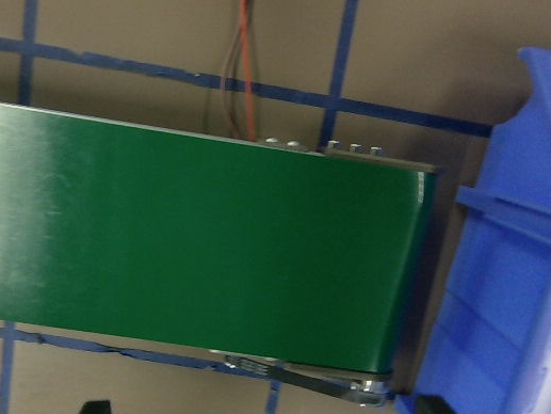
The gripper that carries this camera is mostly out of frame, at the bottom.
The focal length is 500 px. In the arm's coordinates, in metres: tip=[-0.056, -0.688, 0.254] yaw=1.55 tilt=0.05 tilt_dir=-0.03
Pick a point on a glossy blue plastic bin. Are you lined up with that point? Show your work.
Glossy blue plastic bin: at (493, 333)
Going straight down, the gripper lands at: (240, 269)
Gap right in the picture ~ 0.171 m
Gap up in the picture ~ -0.045 m
Picture right, in the arm's axes = (cos(yaw), sin(yaw)) = (cos(1.55), sin(1.55)) = (0.021, 1.000)
Picture up, in the arm's axes = (-sin(yaw), cos(yaw)) = (-1.000, 0.021)
Move = gap right * picture right + gap up * picture up = 0.171 * (0.021, 1.000) + (-0.045) * (-1.000, 0.021) = (0.049, 0.170) m
Goal = tip + move = (-0.056, -0.688) + (0.049, 0.170) = (-0.007, -0.518) m
Distance to move = sqrt(0.049**2 + 0.170**2) = 0.177 m
Lined up (within 0.02 m)? 0.177 >= 0.02, so no
